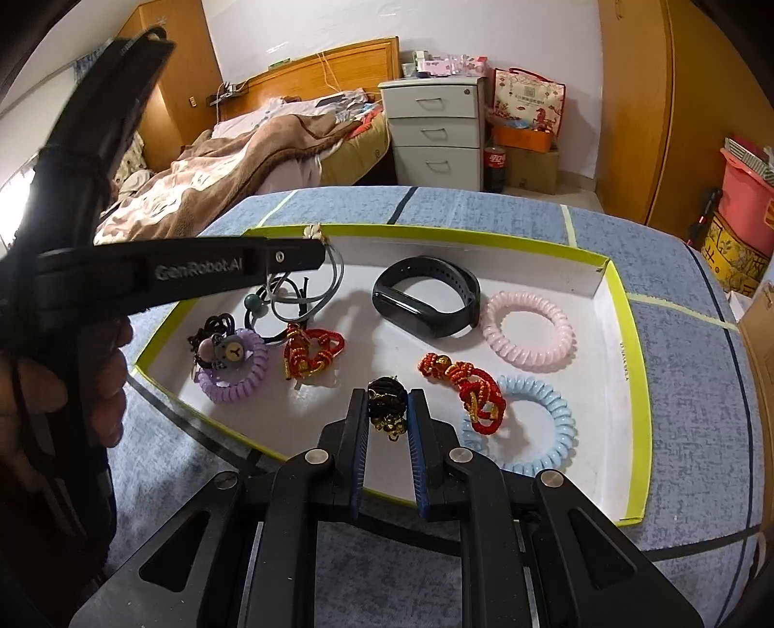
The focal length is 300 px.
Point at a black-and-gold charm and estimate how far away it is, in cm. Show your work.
Pixel: (384, 408)
Edge pixels: (387, 377), (387, 435)
Apparent size = 435 - 377 = 58 px
Real size ~ 2.5 cm
Distance from the camera = focal length * real size / apparent size = 300 * 2.5 / 58 = 12.9 cm
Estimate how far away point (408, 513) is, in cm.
10.7
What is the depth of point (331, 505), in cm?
6.2
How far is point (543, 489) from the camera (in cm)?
5.9
